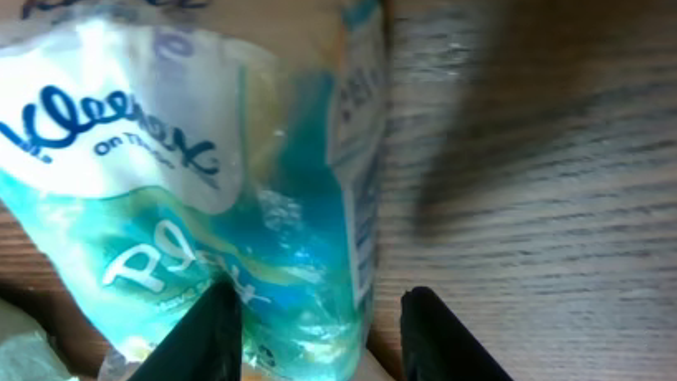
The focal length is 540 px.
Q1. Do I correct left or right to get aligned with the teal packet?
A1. left

